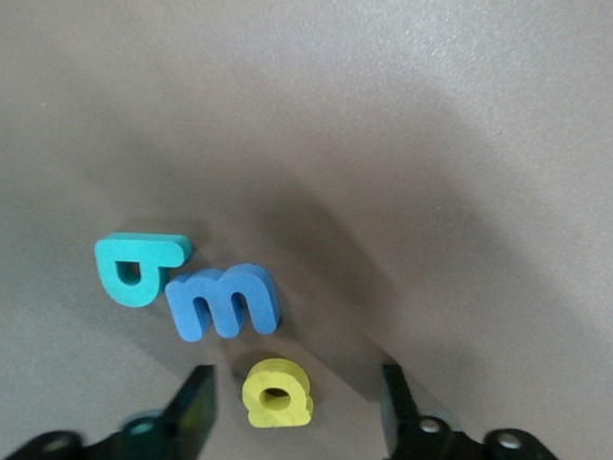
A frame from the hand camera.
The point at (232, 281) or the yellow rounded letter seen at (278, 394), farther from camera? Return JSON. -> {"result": "yellow rounded letter seen at (278, 394)"}
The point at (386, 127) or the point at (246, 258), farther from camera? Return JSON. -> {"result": "point at (246, 258)"}
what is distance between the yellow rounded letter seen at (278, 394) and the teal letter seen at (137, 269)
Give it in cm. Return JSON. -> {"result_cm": 7.1}
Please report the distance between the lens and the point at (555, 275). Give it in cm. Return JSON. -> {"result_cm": 13.1}
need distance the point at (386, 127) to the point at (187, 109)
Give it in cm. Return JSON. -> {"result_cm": 6.2}
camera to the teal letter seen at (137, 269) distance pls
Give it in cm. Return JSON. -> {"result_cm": 14.9}
